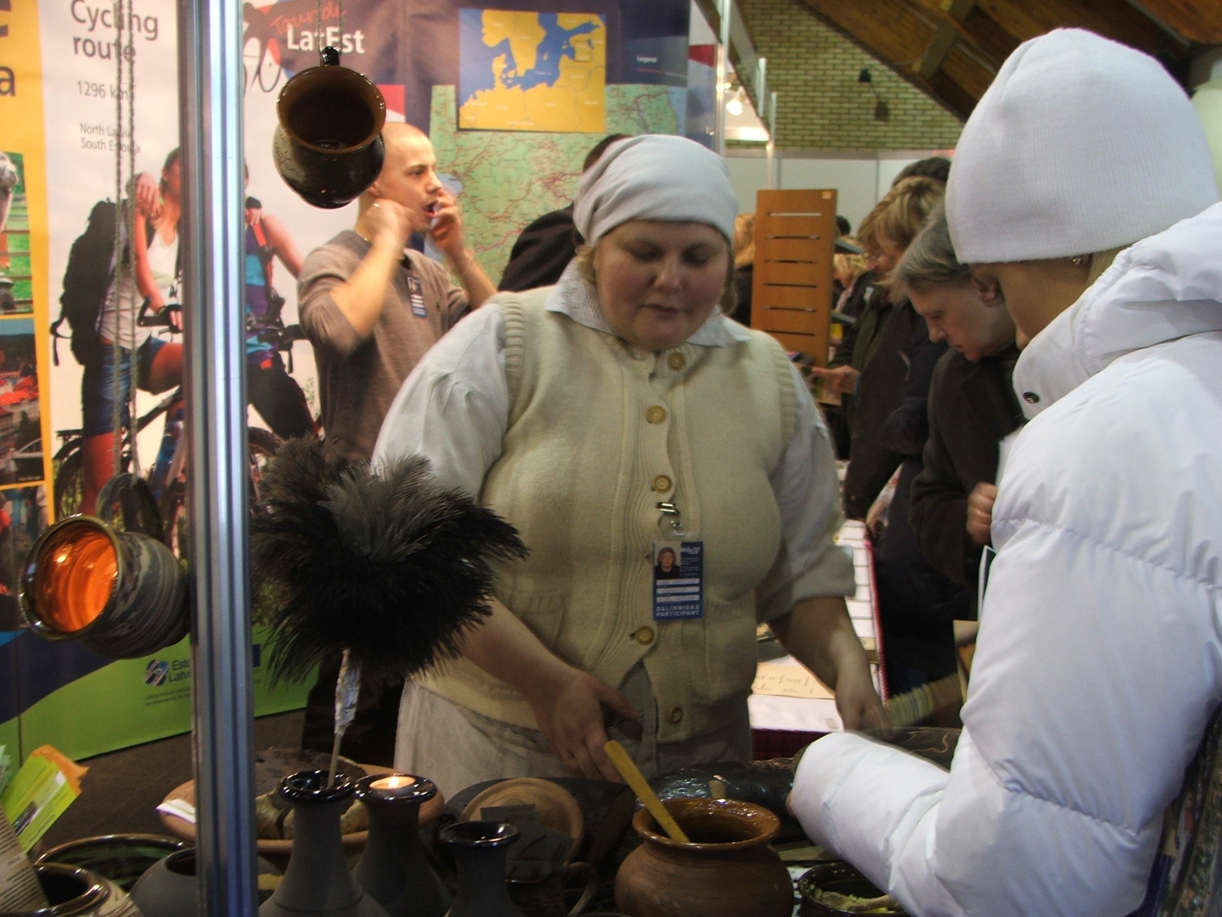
the glazed brown mug @ (x=104, y=590) length estimate: 15 cm
the black feather duster physical width: 23 cm
Euclidean distance the glazed brown mug @ (x=104, y=590) to the dark ceramic bowl @ (x=115, y=855): 43 cm
the glazed brown mug @ (x=104, y=590) width estimate: 10 cm
farther item, the dark ceramic bowl @ (x=115, y=855) vs the glazed brown mug @ (x=104, y=590): the dark ceramic bowl
